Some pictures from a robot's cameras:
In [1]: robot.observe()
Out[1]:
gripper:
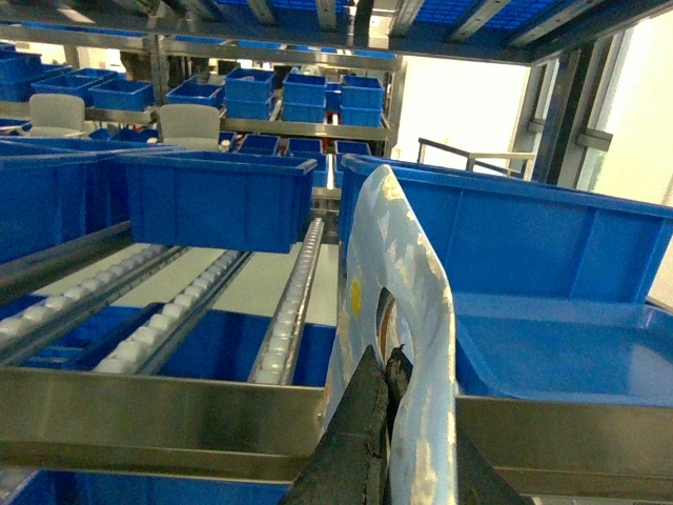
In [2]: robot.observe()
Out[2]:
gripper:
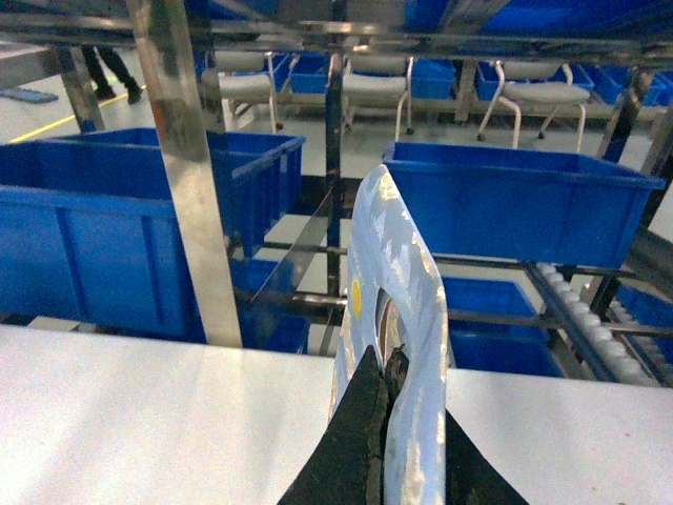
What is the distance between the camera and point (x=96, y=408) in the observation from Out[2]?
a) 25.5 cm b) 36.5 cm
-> b
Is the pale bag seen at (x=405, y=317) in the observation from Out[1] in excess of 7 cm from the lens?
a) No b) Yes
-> b
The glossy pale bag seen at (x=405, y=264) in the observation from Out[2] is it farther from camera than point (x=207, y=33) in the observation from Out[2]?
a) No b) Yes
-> a
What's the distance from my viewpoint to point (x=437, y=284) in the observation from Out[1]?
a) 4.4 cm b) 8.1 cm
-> b
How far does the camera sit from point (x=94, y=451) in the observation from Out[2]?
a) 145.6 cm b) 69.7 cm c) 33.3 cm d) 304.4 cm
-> c
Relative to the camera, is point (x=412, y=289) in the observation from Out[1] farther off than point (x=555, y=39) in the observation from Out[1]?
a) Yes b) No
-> b
